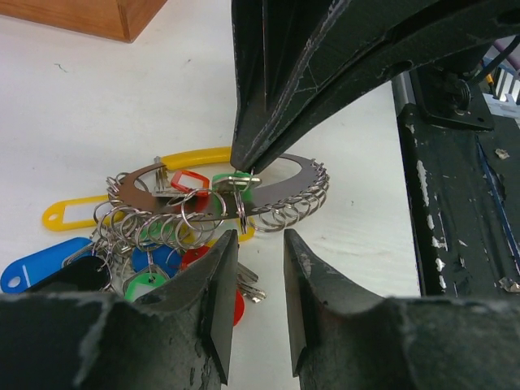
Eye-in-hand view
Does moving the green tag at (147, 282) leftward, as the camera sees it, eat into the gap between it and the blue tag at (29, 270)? Yes.
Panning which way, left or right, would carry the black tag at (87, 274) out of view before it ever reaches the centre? Right.
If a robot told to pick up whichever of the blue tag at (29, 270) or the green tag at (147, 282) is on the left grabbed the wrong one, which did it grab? The green tag.
